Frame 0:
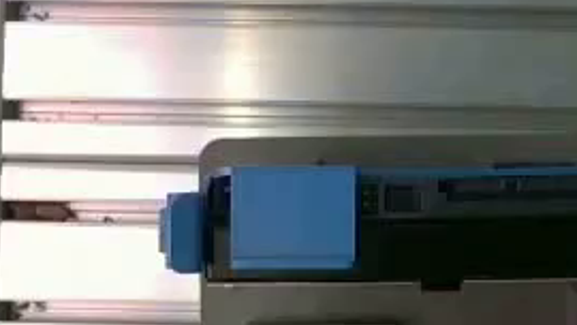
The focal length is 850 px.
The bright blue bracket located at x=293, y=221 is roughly one inch across.
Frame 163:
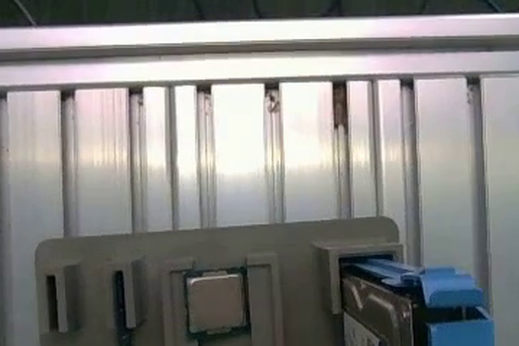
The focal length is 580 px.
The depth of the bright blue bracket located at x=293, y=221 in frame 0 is seven inches.
